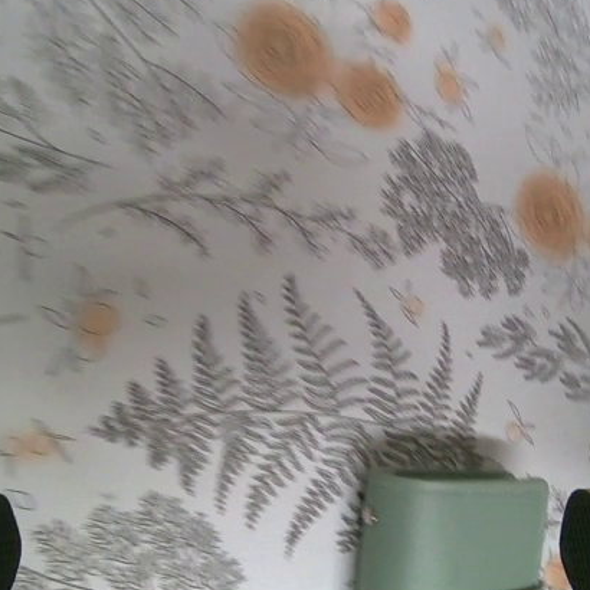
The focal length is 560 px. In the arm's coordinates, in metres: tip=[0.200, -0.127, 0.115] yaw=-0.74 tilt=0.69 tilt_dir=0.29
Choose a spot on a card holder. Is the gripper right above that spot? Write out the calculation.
Card holder: at (452, 563)
Spot straight below the gripper: (164, 452)
Error right in the image ≈ 0.097 m
Error up in the image ≈ -0.041 m
Image right, in the arm's axes = (cos(yaw), sin(yaw)) = (cos(-0.74), sin(-0.74)) = (0.738, -0.674)
Image up, in the arm's axes = (-sin(yaw), cos(yaw)) = (0.674, 0.738)
Move = error right × image right + error up × image up = 0.097 × (0.738, -0.674) + (-0.041) × (0.674, 0.738) = (0.044, -0.096) m
Target = tip + move = (0.200, -0.127) + (0.044, -0.096) = (0.244, -0.223) m
Distance to move = √(0.044² + (-0.096)²) = 0.106 m
Lined up (within 0.02 m)? 0.106 ≥ 0.02, so no
